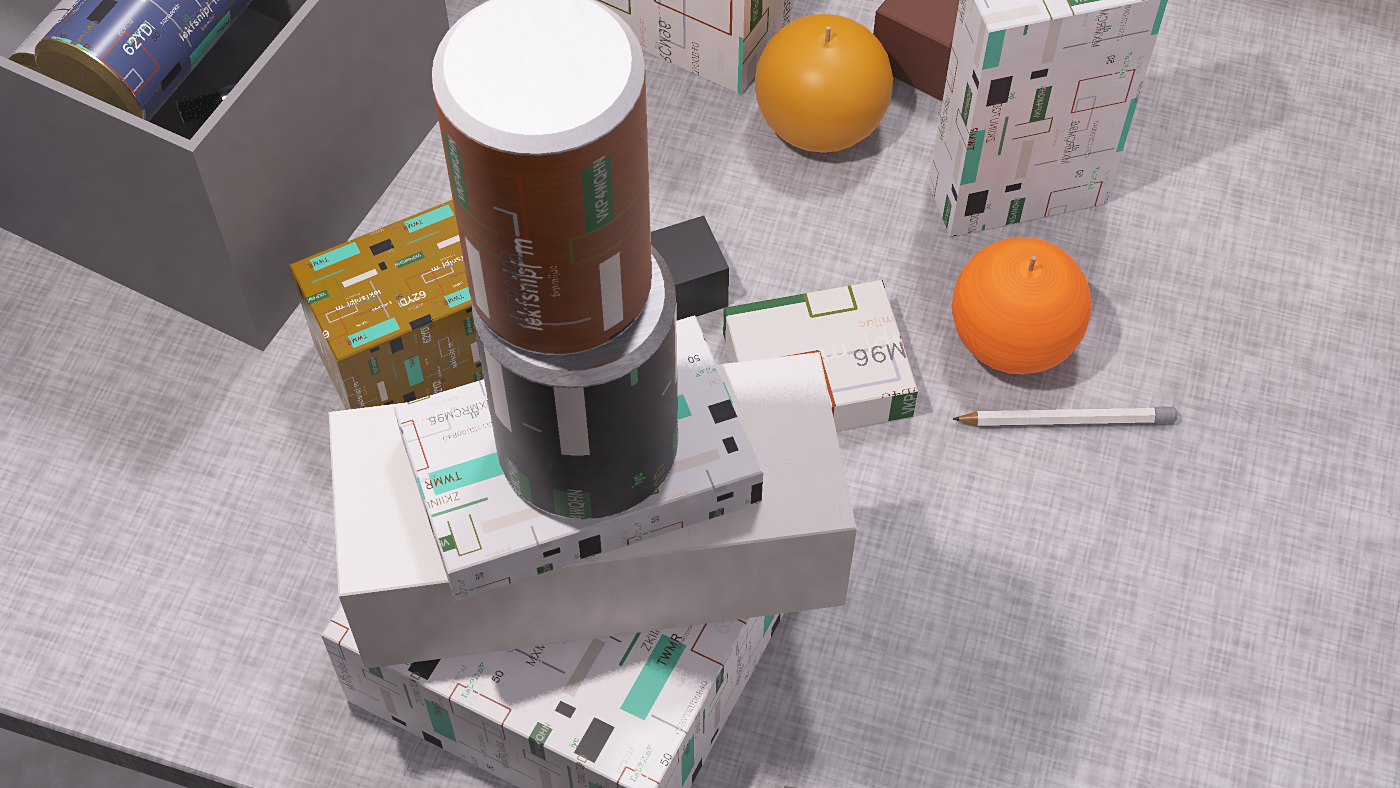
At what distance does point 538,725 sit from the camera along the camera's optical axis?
845 mm

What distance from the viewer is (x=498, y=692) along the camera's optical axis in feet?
2.80

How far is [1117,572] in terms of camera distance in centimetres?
96.9

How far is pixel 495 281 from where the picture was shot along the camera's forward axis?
65.7 centimetres

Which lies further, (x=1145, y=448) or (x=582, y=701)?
(x=1145, y=448)

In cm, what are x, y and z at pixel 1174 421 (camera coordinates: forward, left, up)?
(100.8, -24.5, -1.4)

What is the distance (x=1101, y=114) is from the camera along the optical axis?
3.320 ft

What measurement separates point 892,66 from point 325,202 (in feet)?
1.10

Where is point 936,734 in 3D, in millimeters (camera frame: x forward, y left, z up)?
(925, -112, -161)

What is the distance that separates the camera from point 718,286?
1.03m

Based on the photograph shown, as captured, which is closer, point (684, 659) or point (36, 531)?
point (684, 659)

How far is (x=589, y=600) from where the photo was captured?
831 mm

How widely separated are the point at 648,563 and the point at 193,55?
40.7 centimetres

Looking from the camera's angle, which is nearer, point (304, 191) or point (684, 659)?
point (684, 659)

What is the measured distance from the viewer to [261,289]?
3.296 ft

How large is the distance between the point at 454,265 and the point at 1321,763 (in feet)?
1.58

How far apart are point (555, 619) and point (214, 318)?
30.4cm
